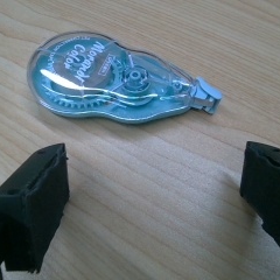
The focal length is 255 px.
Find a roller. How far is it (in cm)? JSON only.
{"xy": [112, 78], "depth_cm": 12.0}
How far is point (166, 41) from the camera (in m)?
0.15
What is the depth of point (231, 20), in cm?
16.2
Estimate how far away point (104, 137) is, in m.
0.12
